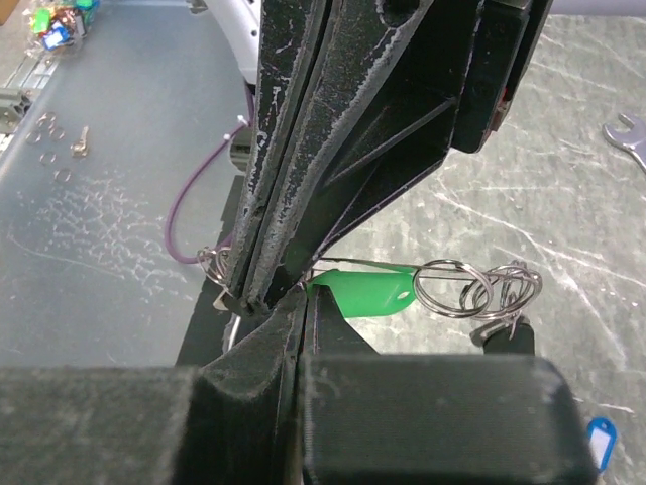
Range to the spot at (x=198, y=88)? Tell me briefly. Looks like 63 centimetres.
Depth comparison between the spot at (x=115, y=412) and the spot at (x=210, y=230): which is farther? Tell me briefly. the spot at (x=210, y=230)
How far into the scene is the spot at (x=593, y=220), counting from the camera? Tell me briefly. 46 centimetres or so.
